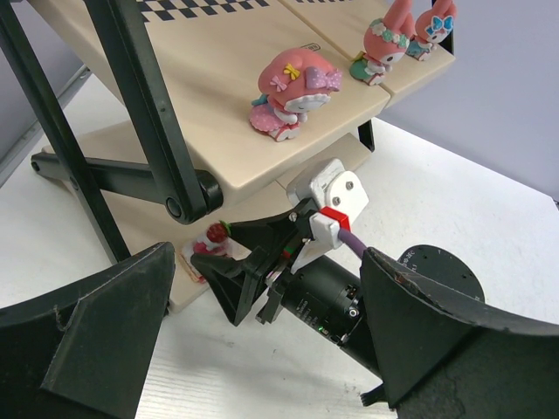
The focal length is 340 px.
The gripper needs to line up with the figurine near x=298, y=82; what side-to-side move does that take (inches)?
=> Right 0.6 inches.
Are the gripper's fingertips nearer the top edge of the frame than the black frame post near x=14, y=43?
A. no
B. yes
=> A
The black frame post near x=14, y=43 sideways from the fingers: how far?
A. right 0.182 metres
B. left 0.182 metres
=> B
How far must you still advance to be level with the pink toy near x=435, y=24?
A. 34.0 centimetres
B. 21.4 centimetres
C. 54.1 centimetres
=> A
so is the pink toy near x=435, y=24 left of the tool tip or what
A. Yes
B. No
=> B
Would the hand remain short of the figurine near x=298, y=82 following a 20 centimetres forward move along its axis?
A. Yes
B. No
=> B
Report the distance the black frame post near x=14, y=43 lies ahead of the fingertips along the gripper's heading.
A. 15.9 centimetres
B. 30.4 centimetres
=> A
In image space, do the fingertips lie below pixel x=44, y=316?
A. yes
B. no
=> B
